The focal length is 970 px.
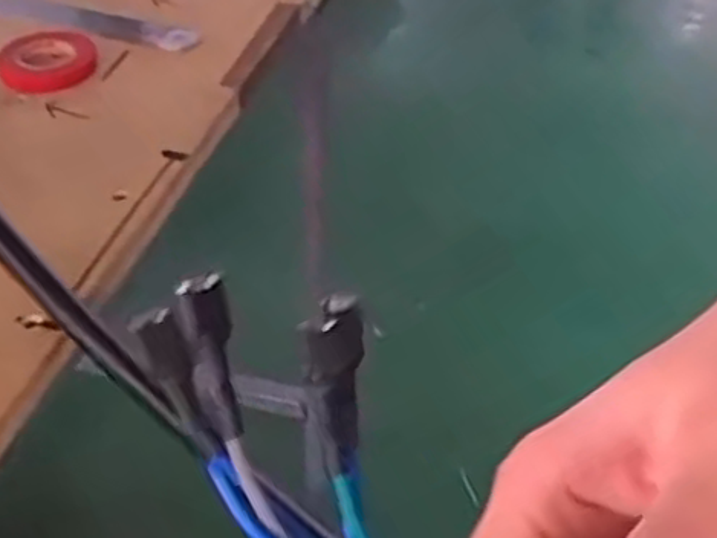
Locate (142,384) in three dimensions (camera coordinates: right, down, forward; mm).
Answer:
(-94, 50, 423)

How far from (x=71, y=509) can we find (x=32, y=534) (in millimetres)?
51

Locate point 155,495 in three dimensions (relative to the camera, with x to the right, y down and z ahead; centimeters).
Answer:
(-23.4, 26.1, 111.7)

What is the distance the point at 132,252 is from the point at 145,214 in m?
0.026

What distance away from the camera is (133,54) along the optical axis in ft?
2.064

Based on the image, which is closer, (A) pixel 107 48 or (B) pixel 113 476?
(A) pixel 107 48

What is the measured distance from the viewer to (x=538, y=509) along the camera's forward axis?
215 mm

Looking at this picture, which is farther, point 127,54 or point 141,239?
point 127,54

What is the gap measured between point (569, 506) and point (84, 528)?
3.252 ft

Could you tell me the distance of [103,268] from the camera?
462mm

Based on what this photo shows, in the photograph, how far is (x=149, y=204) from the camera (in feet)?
1.651

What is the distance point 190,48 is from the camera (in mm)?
646

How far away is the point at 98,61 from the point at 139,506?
0.654 m

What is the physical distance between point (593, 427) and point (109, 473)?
0.948 meters

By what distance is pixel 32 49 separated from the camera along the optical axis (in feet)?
2.005

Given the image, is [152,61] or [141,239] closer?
[141,239]

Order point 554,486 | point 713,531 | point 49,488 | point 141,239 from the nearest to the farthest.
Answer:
point 713,531, point 554,486, point 141,239, point 49,488

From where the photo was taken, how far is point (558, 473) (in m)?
0.218

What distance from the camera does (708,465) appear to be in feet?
0.629

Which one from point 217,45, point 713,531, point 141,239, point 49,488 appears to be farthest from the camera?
point 49,488

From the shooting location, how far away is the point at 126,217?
1.625ft

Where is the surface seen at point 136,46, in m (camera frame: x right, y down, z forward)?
(-0.145, -0.145, 0.633)

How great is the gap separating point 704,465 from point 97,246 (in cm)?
35.8
